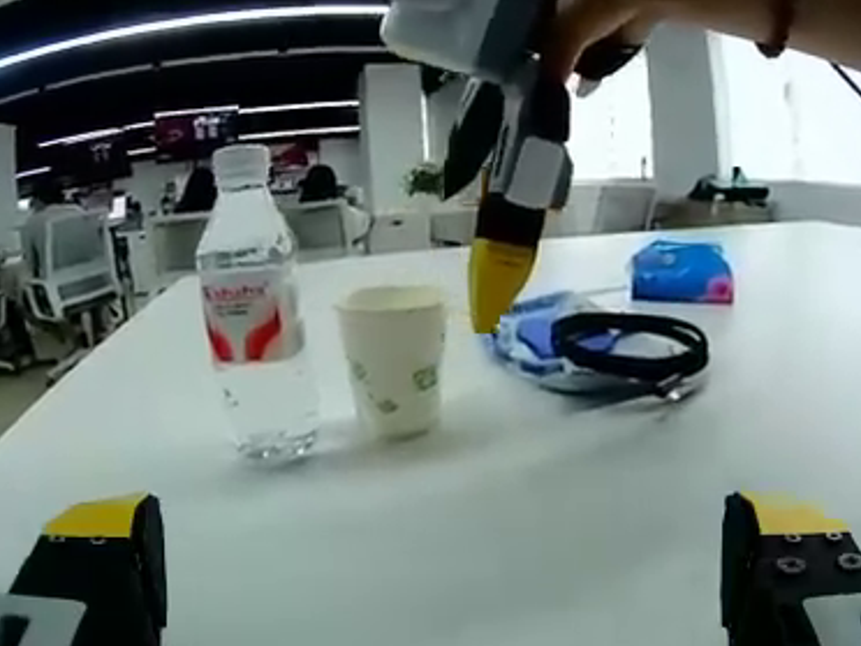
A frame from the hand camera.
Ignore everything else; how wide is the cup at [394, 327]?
5.4 centimetres.
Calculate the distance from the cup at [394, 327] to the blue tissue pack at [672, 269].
43.5 centimetres.
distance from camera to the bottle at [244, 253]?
23.1 centimetres.
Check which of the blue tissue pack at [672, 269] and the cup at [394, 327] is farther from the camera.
The blue tissue pack.
